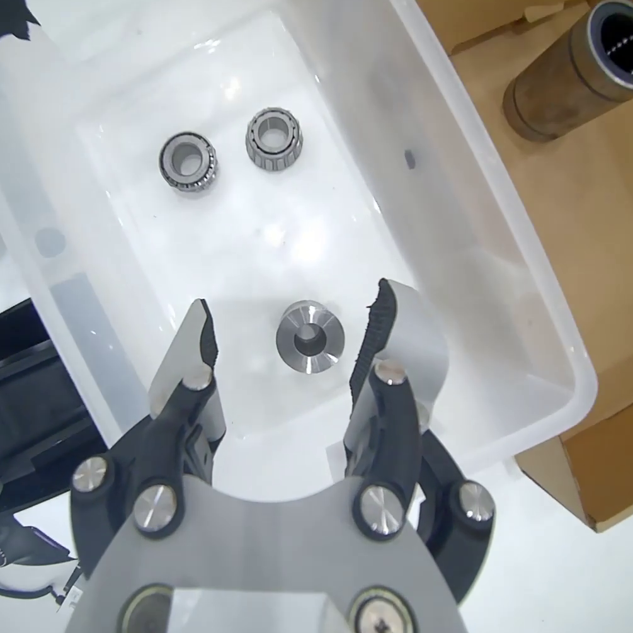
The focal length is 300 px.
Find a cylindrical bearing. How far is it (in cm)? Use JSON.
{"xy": [274, 140], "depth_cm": 19.9}
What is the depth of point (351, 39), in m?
0.15
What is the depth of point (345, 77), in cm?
17.2
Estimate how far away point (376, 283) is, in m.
0.21
